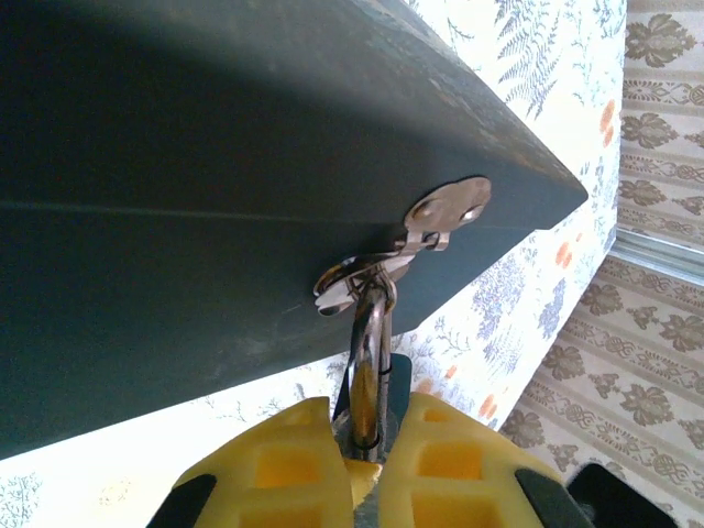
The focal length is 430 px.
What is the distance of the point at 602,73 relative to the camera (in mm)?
462

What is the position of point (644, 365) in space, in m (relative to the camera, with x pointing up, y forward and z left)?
(-0.170, 0.714, -0.485)

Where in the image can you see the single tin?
[221, 198]

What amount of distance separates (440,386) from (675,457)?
0.448 metres

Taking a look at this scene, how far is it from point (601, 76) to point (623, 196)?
1.094ft

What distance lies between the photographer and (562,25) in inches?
14.34

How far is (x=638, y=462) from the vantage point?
0.654 m

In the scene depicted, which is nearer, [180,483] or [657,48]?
[180,483]

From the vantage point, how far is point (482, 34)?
11.58 inches

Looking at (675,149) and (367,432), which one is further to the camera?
(675,149)

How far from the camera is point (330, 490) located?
5.7cm

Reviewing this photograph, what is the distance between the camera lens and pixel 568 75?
0.407 m

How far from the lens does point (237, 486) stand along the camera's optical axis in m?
0.063

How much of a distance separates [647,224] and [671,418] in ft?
1.057

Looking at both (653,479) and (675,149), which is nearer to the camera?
(675,149)

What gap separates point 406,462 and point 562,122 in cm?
46.3

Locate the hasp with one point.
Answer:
(446, 212)

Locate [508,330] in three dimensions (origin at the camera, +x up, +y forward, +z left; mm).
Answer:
(-86, 558, -200)

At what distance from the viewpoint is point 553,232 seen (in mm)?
539
